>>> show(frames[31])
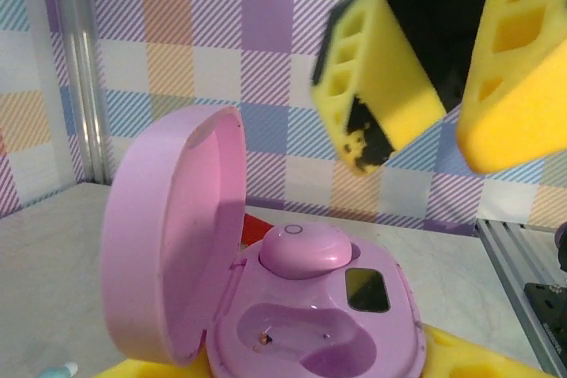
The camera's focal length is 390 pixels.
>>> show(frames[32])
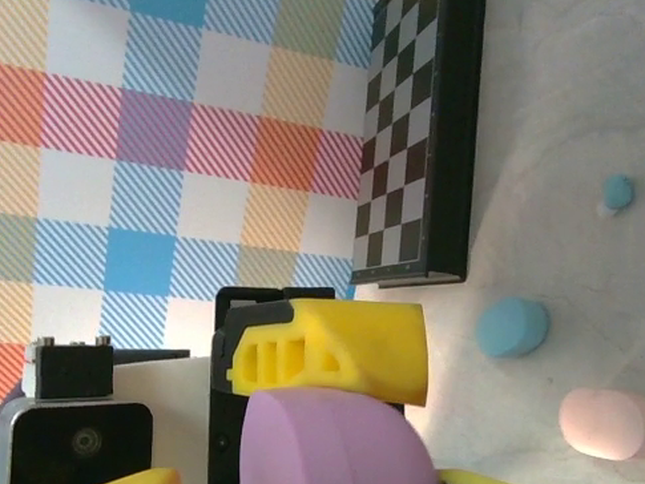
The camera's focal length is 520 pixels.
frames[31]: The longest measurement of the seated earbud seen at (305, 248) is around 2.0 cm.
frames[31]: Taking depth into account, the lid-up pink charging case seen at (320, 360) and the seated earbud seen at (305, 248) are 2.4 cm apart.
